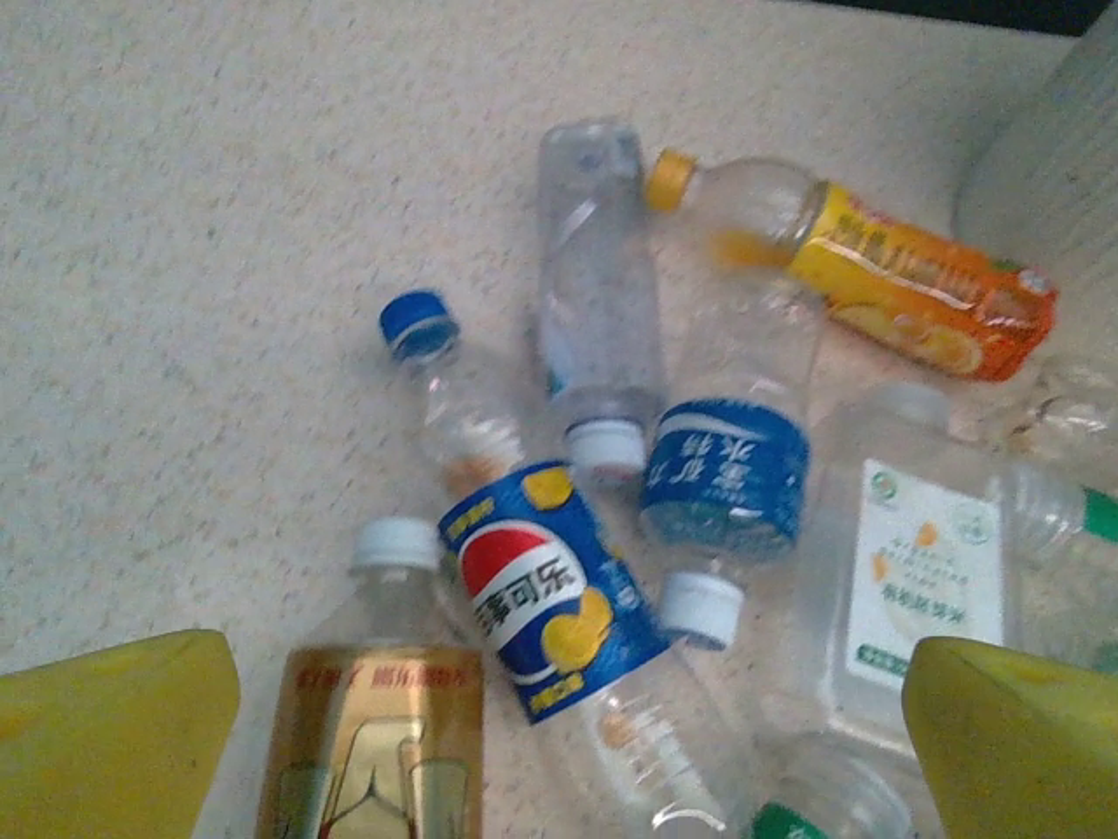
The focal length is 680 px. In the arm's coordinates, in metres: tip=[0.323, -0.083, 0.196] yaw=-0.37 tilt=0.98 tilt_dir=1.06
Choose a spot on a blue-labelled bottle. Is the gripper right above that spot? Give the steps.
Blue-labelled bottle: at (634, 733)
Going straight down, the gripper lands at: (480, 729)
Gap right in the picture: about 0.048 m
Gap up in the picture: about 0.000 m
Picture right, in the arm's axes = (cos(yaw), sin(yaw)) = (cos(-0.37), sin(-0.37)) = (0.932, -0.362)
Picture up, in the arm's axes = (-sin(yaw), cos(yaw)) = (0.362, 0.932)
Move = gap right * picture right + gap up * picture up = 0.048 * (0.932, -0.362) + 0.000 * (0.362, 0.932) = (0.045, -0.017) m
Goal = tip + move = (0.323, -0.083) + (0.045, -0.017) = (0.368, -0.100) m
Distance to move = sqrt(0.045^2 + (-0.017)^2) = 0.048 m
Lined up (within 0.02 m)? 0.048 >= 0.02, so no
